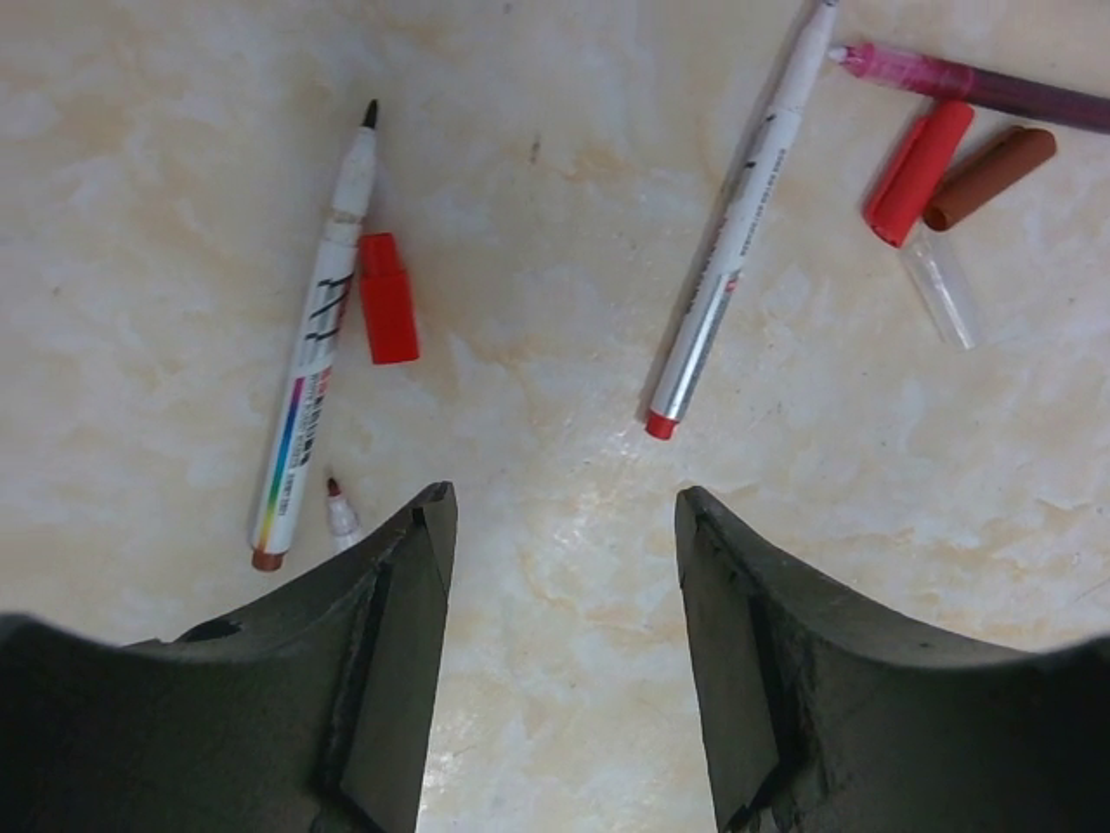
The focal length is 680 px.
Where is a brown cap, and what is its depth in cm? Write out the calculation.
Location: (989, 177)
Opposite edges: (923, 217), (1046, 131)
Size in pixels = √((1046 - 923)² + (217 - 131)²) = 150 px
Physical size ≈ 4.3 cm
Depth = focal length · physical size / size in pixels = 680 · 4.3 / 150 = 19.5 cm
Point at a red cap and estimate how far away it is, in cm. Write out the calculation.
Location: (389, 299)
Opposite edges: (377, 232), (395, 363)
Size in pixels = √((395 - 377)² + (363 - 232)²) = 132 px
Physical size ≈ 3.4 cm
Depth = focal length · physical size / size in pixels = 680 · 3.4 / 132 = 17.5 cm
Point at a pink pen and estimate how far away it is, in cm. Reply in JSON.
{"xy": [989, 78], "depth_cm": 19.2}
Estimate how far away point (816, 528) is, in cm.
24.6
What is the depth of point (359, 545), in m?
0.108
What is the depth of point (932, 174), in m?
0.195
